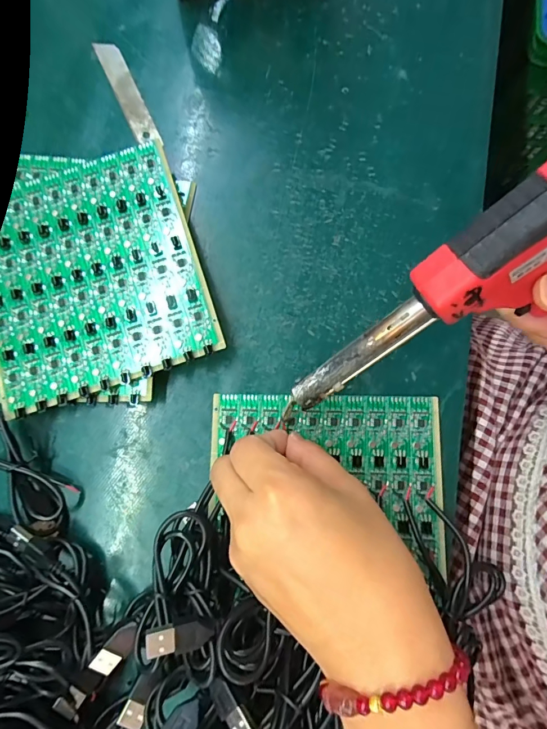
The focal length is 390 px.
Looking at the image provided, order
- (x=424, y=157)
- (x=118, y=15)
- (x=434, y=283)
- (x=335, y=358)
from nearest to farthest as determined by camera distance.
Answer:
(x=434, y=283) → (x=335, y=358) → (x=424, y=157) → (x=118, y=15)

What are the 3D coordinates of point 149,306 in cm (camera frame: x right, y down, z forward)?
(-7.9, -3.7, 25.1)

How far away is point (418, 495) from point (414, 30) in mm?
335

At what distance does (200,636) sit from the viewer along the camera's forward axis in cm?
18.8

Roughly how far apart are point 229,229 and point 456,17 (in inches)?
9.17

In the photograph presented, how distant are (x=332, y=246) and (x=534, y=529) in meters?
0.244

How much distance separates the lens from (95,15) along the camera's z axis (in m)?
0.308

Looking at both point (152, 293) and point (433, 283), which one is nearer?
point (433, 283)

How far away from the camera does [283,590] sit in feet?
0.551

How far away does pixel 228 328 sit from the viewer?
26.7 centimetres

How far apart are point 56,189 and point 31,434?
0.542 ft

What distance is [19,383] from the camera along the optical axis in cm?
24.6

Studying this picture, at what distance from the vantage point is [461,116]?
280mm

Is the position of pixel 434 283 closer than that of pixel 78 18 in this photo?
Yes

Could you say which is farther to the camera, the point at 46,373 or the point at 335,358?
the point at 46,373

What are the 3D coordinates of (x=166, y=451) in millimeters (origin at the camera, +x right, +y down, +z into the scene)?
(-69, 56, 256)

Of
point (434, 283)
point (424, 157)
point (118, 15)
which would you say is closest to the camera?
point (434, 283)

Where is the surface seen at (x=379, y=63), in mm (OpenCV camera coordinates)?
(79, -225, 295)

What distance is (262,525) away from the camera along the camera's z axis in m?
0.169

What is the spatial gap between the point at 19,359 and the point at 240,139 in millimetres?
215

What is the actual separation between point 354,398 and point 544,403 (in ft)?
0.614

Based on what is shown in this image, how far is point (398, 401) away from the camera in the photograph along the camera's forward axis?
0.823 ft

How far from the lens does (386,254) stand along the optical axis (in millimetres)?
270
